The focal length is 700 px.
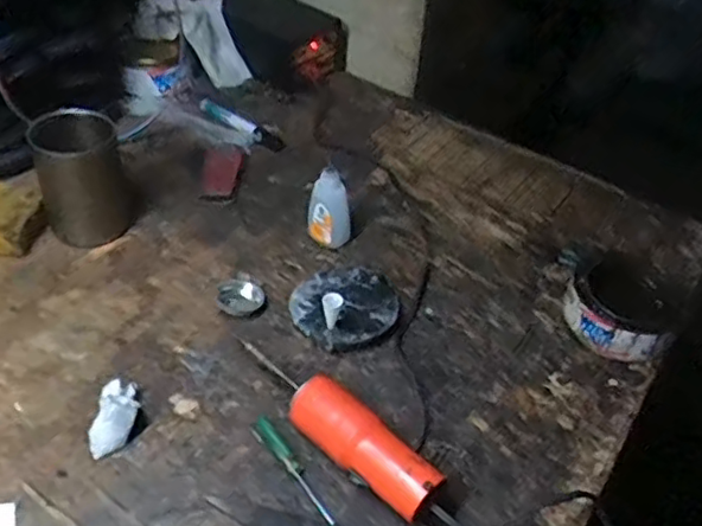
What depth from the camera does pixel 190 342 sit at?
61.9 cm

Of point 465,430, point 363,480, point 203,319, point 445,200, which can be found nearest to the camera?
point 363,480

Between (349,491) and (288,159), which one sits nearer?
(349,491)

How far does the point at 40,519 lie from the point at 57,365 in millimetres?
139

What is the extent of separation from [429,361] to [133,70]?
563mm

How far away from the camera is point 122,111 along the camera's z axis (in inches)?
34.67

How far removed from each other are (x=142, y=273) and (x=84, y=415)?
0.554 feet

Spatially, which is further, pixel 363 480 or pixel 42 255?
pixel 42 255

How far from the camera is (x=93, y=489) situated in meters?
0.511

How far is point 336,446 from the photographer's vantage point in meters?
0.520

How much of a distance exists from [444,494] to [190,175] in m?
0.465

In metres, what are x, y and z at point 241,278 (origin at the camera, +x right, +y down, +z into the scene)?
(-0.104, 0.015, 0.667)

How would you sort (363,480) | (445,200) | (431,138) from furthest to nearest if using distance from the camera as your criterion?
1. (431,138)
2. (445,200)
3. (363,480)

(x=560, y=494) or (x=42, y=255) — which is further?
(x=42, y=255)

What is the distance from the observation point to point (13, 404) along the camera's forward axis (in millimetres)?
560

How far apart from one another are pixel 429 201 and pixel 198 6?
0.442 m

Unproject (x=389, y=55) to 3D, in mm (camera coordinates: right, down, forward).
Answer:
(54, -290, 974)

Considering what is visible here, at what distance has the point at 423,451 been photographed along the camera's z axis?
55.0cm

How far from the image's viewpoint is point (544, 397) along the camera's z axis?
0.601m

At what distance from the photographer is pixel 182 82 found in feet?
3.012

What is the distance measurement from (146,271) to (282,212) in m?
0.159

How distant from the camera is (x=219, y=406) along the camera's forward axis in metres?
0.568

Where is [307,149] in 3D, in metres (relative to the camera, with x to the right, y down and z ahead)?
(-0.052, -0.137, 0.848)
